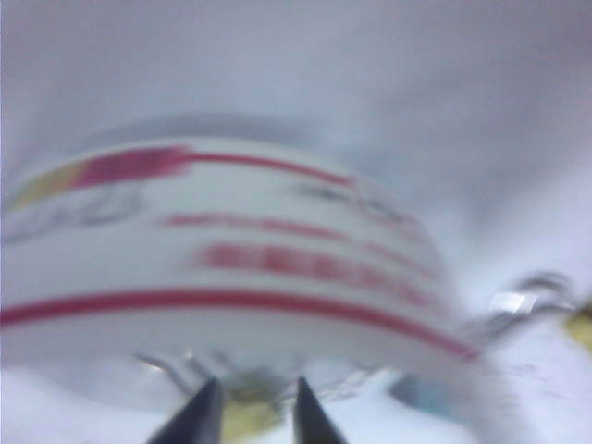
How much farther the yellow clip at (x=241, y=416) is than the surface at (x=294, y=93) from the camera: 2 inches.
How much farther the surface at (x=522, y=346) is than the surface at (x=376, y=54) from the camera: 2 inches.
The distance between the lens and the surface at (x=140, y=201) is 3 inches.
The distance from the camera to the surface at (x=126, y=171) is 3 inches.
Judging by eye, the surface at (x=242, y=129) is 3 inches from the camera.
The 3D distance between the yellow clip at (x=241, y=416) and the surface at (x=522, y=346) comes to 3 inches.
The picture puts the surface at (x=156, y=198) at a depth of 3 inches.
